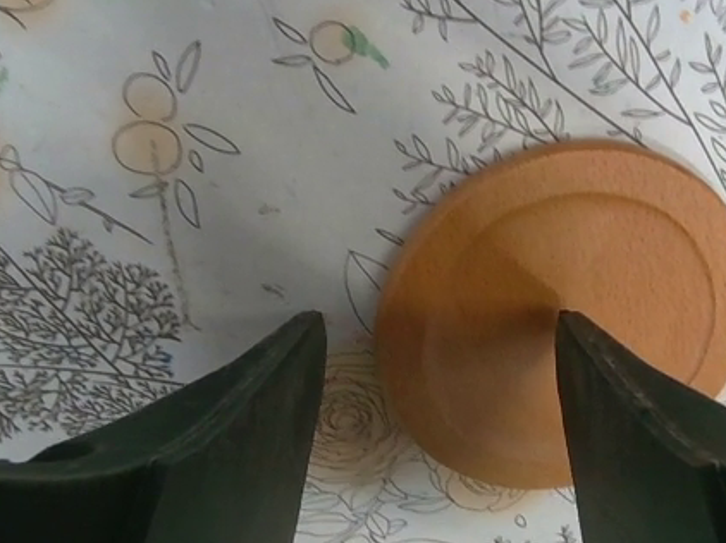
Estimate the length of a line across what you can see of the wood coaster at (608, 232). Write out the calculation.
True size: about 8.9 cm
Edge pixels: (394, 407), (723, 206)
Size in pixels = sqrt((723 - 394)^2 + (407 - 206)^2) = 386 px
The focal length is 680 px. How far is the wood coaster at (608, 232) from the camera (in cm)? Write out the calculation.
Distance from the camera = focal length * true size / size in pixels = 680 * 8.9 / 386 = 15.7 cm
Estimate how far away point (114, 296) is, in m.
0.143
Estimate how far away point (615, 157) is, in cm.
14.5
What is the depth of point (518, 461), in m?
0.173
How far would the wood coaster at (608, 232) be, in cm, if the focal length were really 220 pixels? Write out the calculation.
Distance from the camera = focal length * true size / size in pixels = 220 * 8.9 / 386 = 5.1 cm
